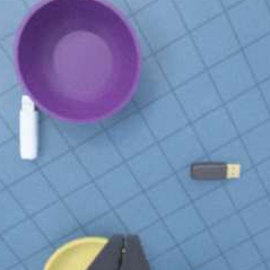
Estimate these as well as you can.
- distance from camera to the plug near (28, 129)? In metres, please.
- It's roughly 0.249 m from the lens.
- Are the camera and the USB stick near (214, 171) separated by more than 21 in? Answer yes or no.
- No
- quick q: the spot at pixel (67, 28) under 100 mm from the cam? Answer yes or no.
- No
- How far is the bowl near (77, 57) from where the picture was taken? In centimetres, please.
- Maybe 24.6 cm.
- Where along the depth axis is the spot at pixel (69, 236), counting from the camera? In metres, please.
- It's 0.282 m away.
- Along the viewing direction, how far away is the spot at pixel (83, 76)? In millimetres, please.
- 250 mm, roughly.
